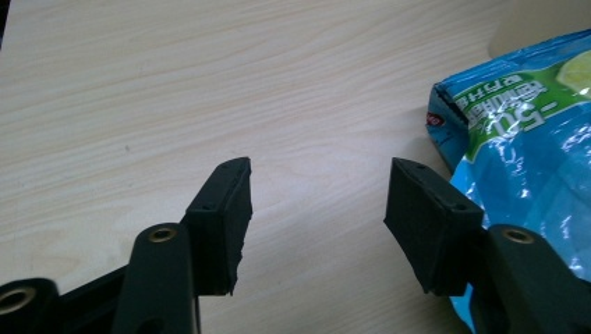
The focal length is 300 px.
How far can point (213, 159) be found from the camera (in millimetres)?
192

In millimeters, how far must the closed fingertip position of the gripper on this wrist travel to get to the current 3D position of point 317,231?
61

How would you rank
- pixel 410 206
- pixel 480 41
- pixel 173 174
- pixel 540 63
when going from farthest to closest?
pixel 480 41 > pixel 173 174 > pixel 540 63 > pixel 410 206

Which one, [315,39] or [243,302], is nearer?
[243,302]

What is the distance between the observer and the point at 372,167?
18.8 cm

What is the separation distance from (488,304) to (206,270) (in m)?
0.068

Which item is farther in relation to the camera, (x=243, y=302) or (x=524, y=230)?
(x=243, y=302)

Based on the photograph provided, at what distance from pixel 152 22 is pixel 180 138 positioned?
0.140 m

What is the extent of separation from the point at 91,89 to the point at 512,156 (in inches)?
10.59

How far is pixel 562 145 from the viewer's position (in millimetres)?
113

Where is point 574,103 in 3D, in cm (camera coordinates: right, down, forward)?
(10.7, -2.4, 11.5)

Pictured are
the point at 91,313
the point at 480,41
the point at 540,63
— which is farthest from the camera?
the point at 480,41

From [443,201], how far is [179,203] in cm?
14.6

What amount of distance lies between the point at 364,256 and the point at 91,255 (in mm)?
146

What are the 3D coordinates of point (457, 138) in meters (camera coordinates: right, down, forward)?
(0.097, -0.017, 0.180)

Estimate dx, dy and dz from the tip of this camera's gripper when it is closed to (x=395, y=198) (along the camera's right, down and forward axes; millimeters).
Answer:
(25, 3, -9)

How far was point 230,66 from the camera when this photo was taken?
238 mm

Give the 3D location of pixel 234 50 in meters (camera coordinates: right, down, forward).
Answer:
(-0.050, -0.096, 0.248)

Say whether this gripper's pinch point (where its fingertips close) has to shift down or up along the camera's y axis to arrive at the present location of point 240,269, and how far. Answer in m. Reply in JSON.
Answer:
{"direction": "down", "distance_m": 0.046}

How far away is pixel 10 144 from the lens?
0.200 meters

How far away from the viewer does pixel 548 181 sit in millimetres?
112

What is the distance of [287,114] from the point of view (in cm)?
21.1

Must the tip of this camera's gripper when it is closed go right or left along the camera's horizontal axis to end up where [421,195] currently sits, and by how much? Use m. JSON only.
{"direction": "right", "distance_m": 0.026}

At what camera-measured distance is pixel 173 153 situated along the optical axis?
19.5cm

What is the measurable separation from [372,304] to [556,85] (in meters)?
0.125

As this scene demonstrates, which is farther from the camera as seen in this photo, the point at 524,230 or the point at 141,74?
the point at 141,74

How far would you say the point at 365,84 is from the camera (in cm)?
22.6
